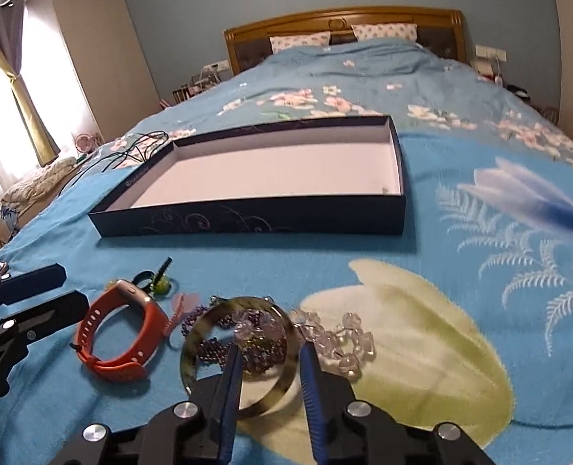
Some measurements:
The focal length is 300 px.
Query: Report the depth value at the surface at (234, 48). No need to be exact.
Result: around 2122 millimeters
Query: distance from camera to the surface at (340, 209)? No need to be exact.
Result: around 196 millimeters
Query: Estimate depth: the surface at (373, 86). No need to be exact.
Result: around 995 millimeters
Query: The surface at (65, 416) and the surface at (293, 156): which of them is farther from the lens?
Result: the surface at (293, 156)
Query: Checking: how far is the surface at (499, 250) from my camera right now? No need to be exact.
Result: around 167 millimeters
Query: Quick one: depth of the surface at (195, 338)? No need to be exact.
Result: around 144 millimeters
Query: How far is the surface at (373, 86) located from the surface at (499, 250)? No need to be exact.
Result: around 1015 millimeters
